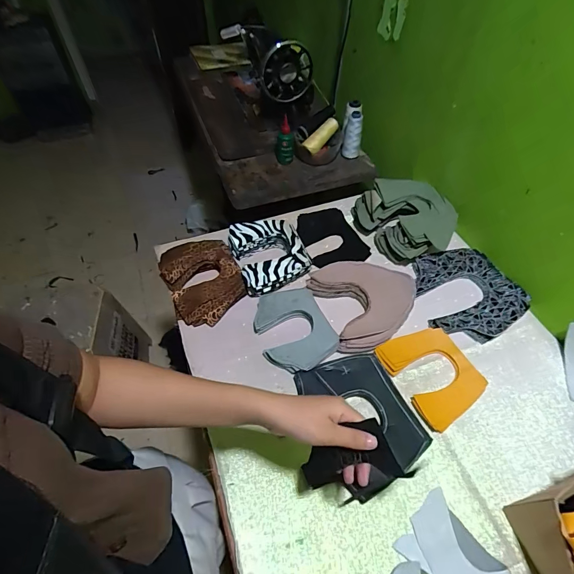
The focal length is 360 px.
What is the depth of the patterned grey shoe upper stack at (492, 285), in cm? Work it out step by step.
Edges: (416, 295), (529, 296)
Actual size: about 21.0 cm
Size in pixels = sqrt((529 - 416)^2 + (296 - 295)^2) = 113 px
Depth = focal length * actual size / size in pixels = 360 * 21.0 / 113 = 66.9 cm
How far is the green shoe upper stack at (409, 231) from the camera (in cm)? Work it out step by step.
Edges: (352, 218), (458, 218)
Actual size: about 21.9 cm
Size in pixels = 458 - 352 = 106 px
Depth = focal length * actual size / size in pixels = 360 * 21.9 / 106 = 74.4 cm
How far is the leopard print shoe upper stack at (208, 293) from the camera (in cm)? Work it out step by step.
Edges: (180, 244), (214, 326)
Actual size: about 16.9 cm
Size in pixels = sqrt((214 - 180)^2 + (326 - 244)^2) = 89 px
Depth = focal length * actual size / size in pixels = 360 * 16.9 / 89 = 68.4 cm
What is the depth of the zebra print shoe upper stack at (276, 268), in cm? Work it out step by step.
Edges: (243, 222), (271, 292)
Actual size: about 15.0 cm
Size in pixels = sqrt((271 - 243)^2 + (292 - 222)^2) = 75 px
Depth = focal length * actual size / size in pixels = 360 * 15.0 / 75 = 72.0 cm
